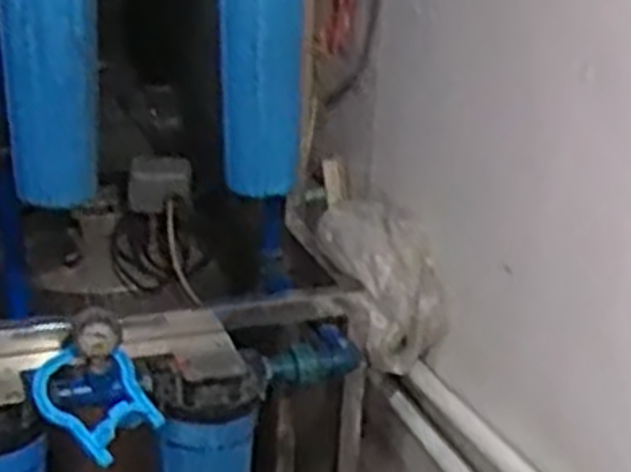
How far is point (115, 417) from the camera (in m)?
1.195
